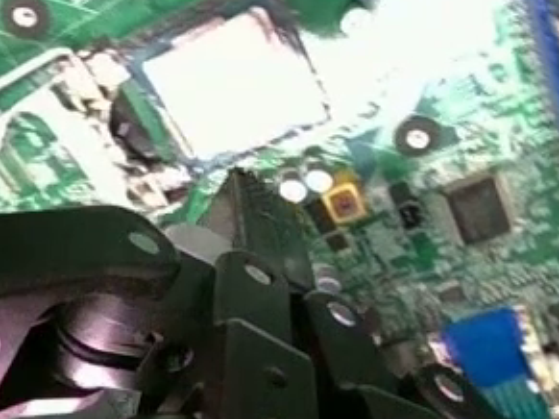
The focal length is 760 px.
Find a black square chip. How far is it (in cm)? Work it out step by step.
Pixel: (475, 202)
Edges: (454, 218), (502, 203)
Apparent size = √((502 - 454)² + (218 - 203)²) = 50 px
True size ≈ 1.4 cm
Distance from the camera = focal length · true size / apparent size = 760 · 1.4 / 50 = 21.3 cm
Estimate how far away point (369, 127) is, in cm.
20.2
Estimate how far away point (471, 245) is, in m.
0.22
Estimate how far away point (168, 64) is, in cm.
18.9
